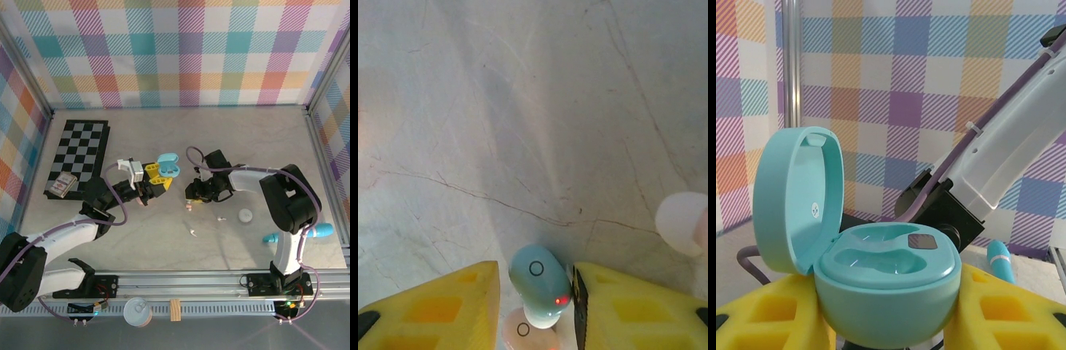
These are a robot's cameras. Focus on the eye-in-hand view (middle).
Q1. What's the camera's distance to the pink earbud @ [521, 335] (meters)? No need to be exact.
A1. 0.10 meters

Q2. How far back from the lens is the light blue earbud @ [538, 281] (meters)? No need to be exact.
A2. 0.09 meters

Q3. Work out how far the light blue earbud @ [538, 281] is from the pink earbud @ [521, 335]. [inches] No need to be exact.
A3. 1 inch

